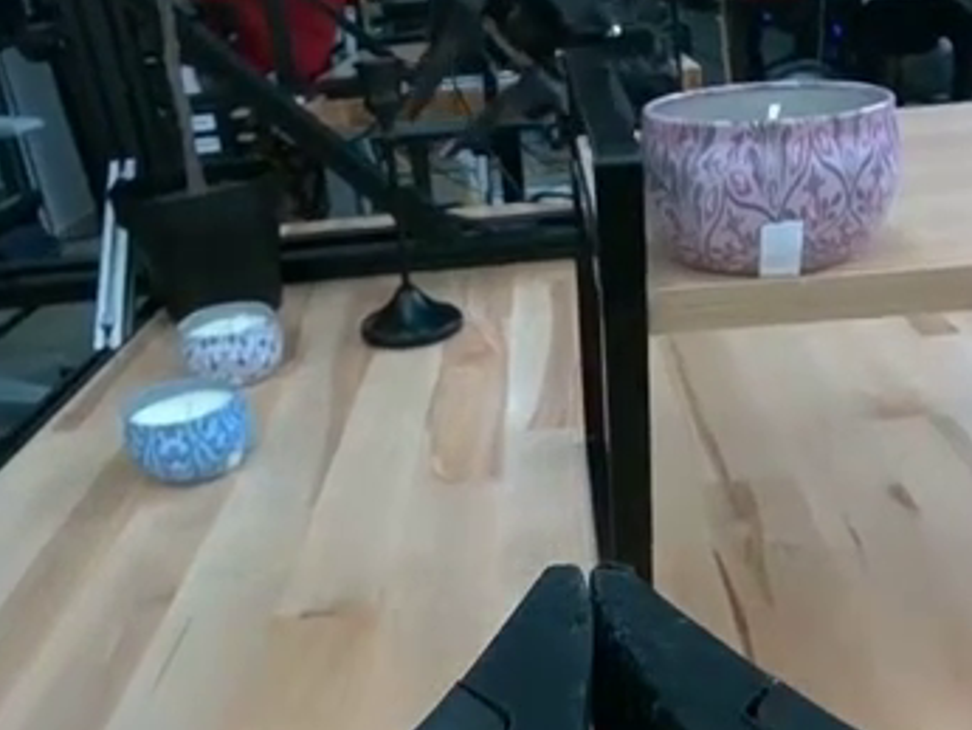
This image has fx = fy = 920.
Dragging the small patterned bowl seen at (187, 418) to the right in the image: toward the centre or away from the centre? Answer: Toward the centre.
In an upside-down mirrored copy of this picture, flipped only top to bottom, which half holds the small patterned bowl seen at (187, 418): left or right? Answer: Left.
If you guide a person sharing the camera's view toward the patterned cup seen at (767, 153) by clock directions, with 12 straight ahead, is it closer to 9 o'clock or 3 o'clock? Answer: 3 o'clock.
